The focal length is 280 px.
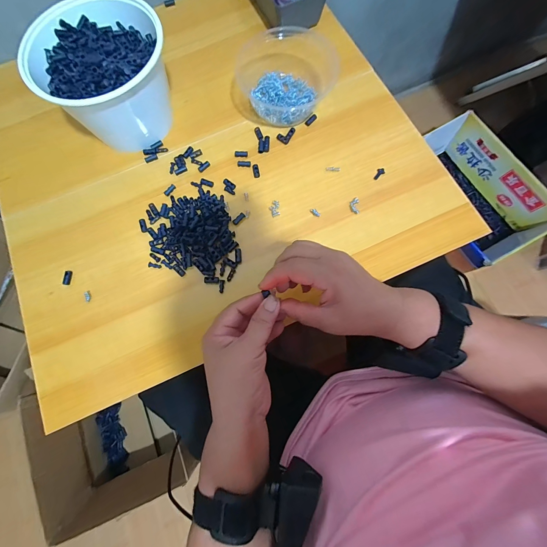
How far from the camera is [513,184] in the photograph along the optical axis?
802mm

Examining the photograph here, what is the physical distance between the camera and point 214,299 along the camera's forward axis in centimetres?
34.9

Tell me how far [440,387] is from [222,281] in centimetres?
26.4

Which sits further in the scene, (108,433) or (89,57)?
(108,433)

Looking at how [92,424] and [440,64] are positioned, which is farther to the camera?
[440,64]

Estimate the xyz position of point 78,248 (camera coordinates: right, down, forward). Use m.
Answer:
(-0.265, -0.035, 0.360)

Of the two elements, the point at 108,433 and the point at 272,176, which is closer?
the point at 272,176

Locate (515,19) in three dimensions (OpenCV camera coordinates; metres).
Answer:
(0.668, -0.707, 0.800)

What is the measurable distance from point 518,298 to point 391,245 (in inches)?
30.04

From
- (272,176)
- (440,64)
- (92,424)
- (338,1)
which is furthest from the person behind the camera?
(440,64)

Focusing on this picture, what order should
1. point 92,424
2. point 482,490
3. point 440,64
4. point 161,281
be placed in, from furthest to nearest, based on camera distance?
point 440,64 → point 92,424 → point 161,281 → point 482,490

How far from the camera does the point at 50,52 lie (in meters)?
0.325

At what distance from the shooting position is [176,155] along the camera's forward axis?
39.3 cm

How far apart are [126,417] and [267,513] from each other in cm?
67.6

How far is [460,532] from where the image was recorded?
0.186m

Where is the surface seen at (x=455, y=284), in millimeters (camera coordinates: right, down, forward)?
(263, 16, 425)

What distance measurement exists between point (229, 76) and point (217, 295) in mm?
341

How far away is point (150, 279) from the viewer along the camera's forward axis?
0.354m

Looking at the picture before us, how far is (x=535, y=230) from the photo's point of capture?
81.1 cm

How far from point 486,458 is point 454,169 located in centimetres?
93.3

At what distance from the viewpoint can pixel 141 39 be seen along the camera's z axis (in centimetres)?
34.6

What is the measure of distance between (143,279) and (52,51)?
0.307 m

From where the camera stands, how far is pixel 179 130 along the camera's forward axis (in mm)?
407
